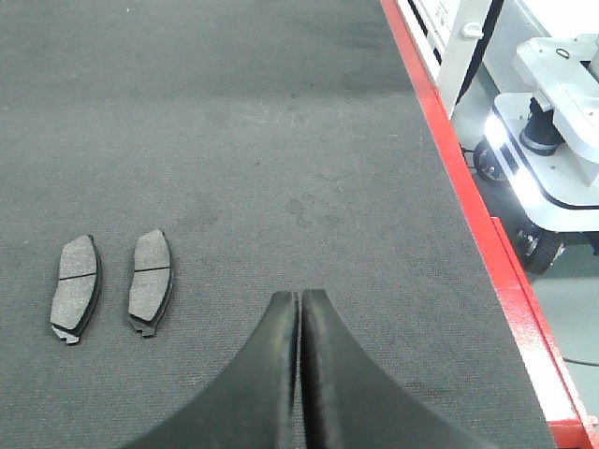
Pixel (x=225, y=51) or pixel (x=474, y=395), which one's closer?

Pixel (x=474, y=395)

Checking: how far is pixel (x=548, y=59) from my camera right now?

Around 125.0 cm

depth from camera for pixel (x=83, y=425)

Around 35.5 cm

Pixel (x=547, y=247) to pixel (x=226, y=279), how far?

Around 126.0 cm

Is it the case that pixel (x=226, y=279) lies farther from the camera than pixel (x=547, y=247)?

No

